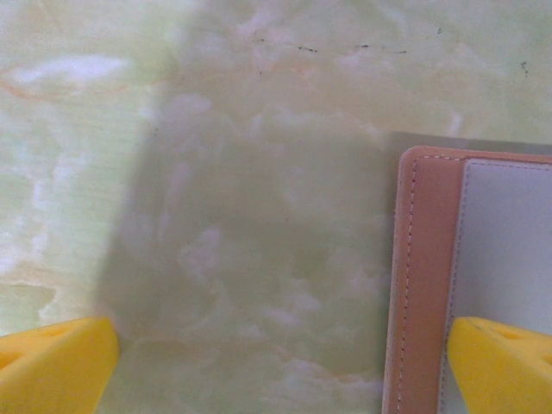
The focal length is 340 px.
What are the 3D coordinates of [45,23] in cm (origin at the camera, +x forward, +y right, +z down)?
(9.3, -6.4, -5.0)

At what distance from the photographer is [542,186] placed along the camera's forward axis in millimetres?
93

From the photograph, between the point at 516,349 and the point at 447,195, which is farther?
the point at 447,195

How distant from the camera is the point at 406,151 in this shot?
0.321 ft

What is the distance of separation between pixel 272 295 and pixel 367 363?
0.115ft

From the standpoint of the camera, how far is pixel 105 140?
9.4cm

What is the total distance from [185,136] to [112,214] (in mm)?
30

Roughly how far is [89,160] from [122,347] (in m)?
0.053

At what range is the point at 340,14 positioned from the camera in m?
0.099

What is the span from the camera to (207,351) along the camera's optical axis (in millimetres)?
96

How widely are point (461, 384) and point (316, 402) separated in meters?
0.040

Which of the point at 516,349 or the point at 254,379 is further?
the point at 254,379

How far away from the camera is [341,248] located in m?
0.099

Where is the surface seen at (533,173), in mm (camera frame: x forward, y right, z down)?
(92, 71, -9)

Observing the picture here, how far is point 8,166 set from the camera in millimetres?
92

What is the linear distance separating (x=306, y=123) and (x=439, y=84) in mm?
42

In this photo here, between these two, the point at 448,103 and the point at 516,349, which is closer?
the point at 516,349

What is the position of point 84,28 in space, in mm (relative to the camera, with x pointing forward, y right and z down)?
(93, -53, -50)

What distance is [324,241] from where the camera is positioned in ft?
0.323

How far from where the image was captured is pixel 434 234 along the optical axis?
95 millimetres
